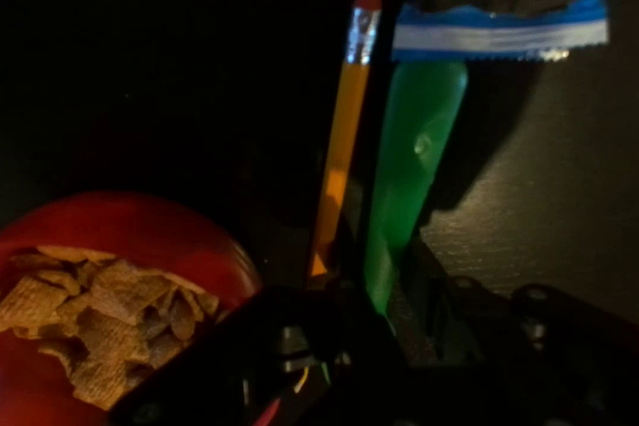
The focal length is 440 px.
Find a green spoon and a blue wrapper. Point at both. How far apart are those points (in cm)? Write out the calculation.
Green spoon: at (417, 132), depth ≈ 12.7 cm
Blue wrapper: at (501, 35), depth ≈ 11.1 cm
Gap across the image ≈ 2.7 cm
Depth gap = 12.7 − 11.1 = 1.6 cm
Distance = √(gap across the image² + depth gap²) = √(2.7² + 1.6²) = 3.1 cm
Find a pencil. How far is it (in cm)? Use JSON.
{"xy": [345, 126], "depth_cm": 14.4}
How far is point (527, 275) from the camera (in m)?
0.192
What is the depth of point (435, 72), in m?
0.118
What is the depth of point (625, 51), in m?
0.134
